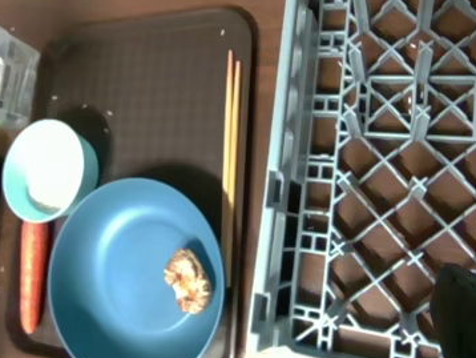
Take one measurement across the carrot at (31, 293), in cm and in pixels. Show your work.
True size ~ 12.7 cm
Endpoints: (30, 333), (35, 224)
Apparent size = sqrt((35 - 30)**2 + (333 - 224)**2) = 109 px
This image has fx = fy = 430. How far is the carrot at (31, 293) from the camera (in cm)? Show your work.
Depth = focal length * true size / apparent size = 430 * 12.7 / 109 = 50.1 cm
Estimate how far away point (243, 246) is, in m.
0.436
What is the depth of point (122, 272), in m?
0.480
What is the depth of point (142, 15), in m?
0.549
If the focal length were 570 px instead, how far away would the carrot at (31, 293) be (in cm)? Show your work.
Depth = focal length * true size / apparent size = 570 * 12.7 / 109 = 66.4 cm
